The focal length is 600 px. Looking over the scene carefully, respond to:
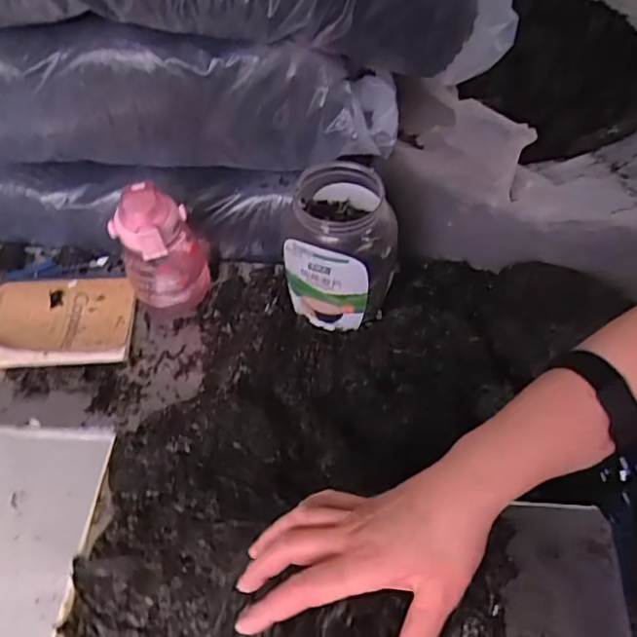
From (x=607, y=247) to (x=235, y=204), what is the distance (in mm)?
500

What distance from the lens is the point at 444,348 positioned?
0.744 meters

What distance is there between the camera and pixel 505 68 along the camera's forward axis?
84.5 centimetres

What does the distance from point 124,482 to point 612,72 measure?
3.064 ft

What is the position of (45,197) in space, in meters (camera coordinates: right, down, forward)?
(-0.393, -0.174, 0.860)

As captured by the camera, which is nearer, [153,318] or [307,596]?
[307,596]

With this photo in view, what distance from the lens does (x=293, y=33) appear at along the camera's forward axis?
26.56 inches

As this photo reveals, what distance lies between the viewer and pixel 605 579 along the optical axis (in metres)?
0.489

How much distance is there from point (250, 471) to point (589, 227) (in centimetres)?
49.0

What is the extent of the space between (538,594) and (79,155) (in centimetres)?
75.7

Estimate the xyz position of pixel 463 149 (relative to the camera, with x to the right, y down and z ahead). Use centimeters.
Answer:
(17.9, -20.9, 74.0)

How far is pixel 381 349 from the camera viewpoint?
0.748 m

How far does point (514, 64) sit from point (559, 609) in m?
0.711

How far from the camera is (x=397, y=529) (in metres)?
0.369

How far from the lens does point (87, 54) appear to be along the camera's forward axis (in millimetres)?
710

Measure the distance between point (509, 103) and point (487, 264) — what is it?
0.258 meters

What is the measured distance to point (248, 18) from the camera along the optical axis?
25.70 inches

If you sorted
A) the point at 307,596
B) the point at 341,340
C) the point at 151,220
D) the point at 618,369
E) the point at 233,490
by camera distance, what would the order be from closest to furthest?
the point at 307,596, the point at 618,369, the point at 233,490, the point at 151,220, the point at 341,340

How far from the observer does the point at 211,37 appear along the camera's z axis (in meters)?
0.683

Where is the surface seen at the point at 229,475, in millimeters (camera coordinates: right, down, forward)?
(-98, 173, 656)

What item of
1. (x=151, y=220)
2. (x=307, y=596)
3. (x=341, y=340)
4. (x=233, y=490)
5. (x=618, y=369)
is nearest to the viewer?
(x=307, y=596)

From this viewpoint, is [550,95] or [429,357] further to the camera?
[550,95]
